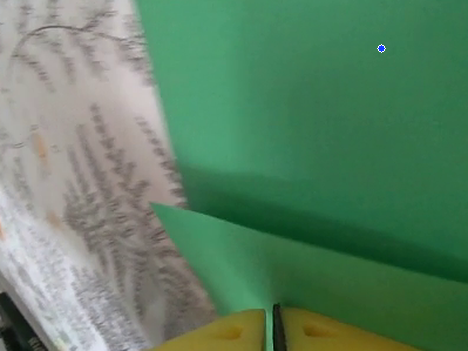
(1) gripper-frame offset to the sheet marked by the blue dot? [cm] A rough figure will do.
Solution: To get to the sheet marked by the blue dot: 2 cm right, 6 cm up and 0 cm back.
